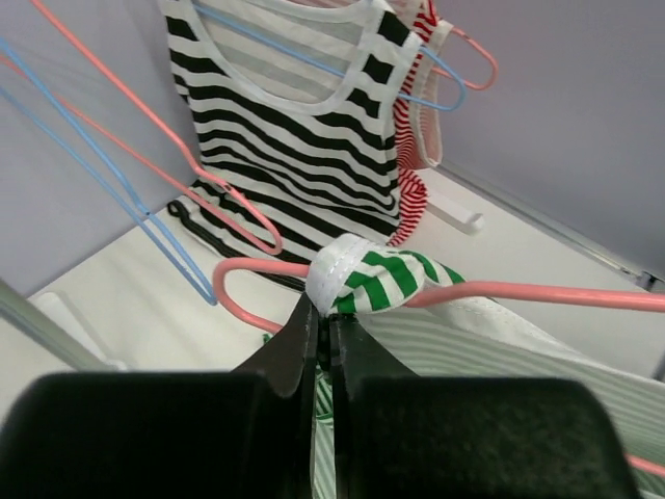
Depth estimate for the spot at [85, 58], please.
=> Its depth is about 48.9 cm.
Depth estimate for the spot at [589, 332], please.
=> Its depth is about 53.1 cm.
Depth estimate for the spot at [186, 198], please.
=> Its depth is about 69.9 cm.
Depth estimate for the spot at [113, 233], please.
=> Its depth is about 65.9 cm.
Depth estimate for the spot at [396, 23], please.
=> Its depth is about 33.4 cm.
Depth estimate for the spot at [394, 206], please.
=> Its depth is about 54.1 cm.
